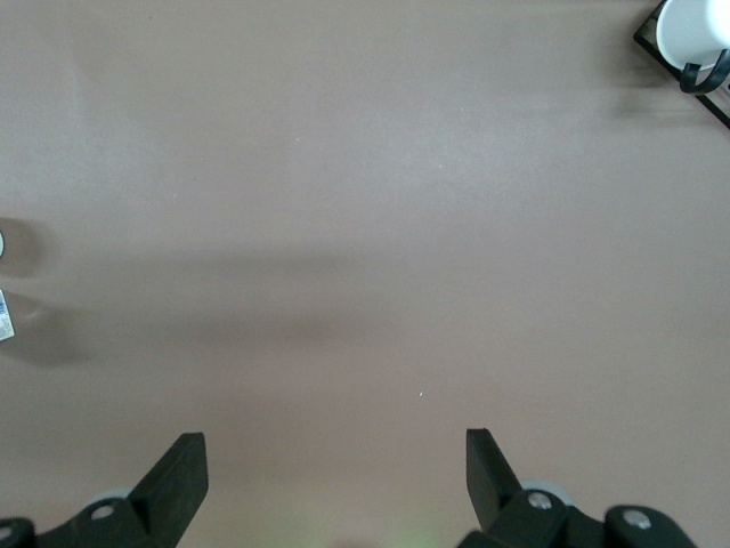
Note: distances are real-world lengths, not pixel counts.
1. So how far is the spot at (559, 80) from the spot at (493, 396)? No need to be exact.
44 centimeters
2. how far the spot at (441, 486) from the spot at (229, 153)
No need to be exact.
58 centimeters
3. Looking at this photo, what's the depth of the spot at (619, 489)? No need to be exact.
67 centimeters
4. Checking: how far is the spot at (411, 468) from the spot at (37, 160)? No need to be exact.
69 centimeters
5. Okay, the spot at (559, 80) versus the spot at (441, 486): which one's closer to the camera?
The spot at (559, 80)
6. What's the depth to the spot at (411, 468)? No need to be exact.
67 centimeters
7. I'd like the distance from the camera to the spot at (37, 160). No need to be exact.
60 centimeters
